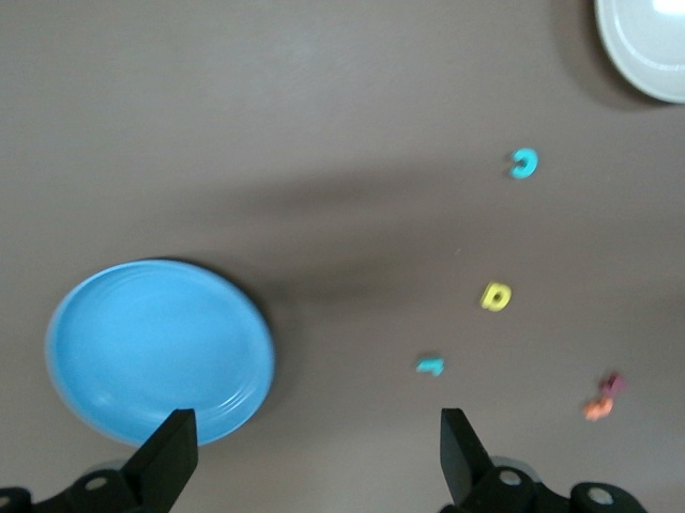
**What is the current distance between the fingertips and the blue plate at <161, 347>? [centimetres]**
29.0 centimetres away.

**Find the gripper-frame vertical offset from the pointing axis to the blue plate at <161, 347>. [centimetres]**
It's 4.2 centimetres down.

